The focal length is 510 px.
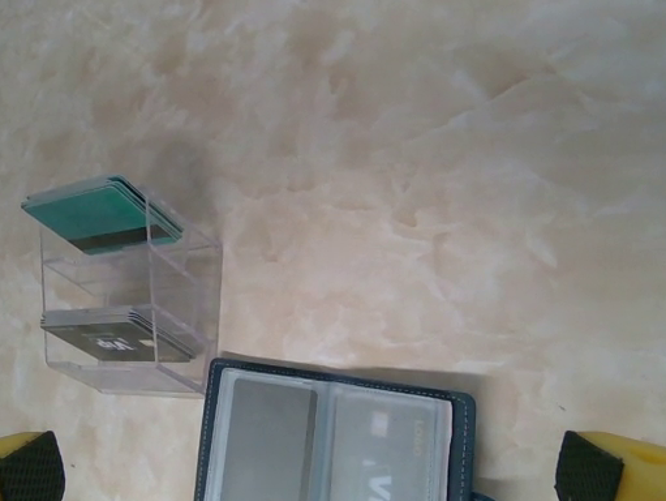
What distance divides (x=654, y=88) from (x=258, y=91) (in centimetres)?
22.4

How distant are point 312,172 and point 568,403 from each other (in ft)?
0.595

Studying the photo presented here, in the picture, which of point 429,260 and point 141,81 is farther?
point 141,81

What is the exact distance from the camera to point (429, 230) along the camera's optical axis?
265mm

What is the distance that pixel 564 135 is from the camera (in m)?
0.244

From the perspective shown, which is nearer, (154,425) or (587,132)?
(587,132)

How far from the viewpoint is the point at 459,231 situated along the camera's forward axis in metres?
0.257

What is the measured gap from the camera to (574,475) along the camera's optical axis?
9.0 cm

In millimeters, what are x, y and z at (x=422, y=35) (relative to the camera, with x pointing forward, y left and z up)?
(292, -50, 120)

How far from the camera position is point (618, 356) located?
214 millimetres

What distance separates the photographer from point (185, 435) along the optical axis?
1.019 feet

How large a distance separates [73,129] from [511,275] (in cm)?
38.8

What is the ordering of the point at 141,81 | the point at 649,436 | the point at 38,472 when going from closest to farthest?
the point at 38,472, the point at 649,436, the point at 141,81

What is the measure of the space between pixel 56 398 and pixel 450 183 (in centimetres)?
32.6

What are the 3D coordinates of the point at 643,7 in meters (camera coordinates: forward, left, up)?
(0.240, -0.140, 0.110)

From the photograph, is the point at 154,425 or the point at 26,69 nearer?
the point at 154,425

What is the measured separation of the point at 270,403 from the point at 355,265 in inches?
3.44

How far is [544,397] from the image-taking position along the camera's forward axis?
0.733ft

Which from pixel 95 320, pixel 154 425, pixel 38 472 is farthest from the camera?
pixel 154 425

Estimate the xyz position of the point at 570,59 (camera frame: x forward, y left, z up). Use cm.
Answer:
(25.1, -11.3, 9.1)

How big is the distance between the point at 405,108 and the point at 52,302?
314 millimetres

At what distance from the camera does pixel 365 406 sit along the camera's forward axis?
9.72 inches

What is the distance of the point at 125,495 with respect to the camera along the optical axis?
1.058ft
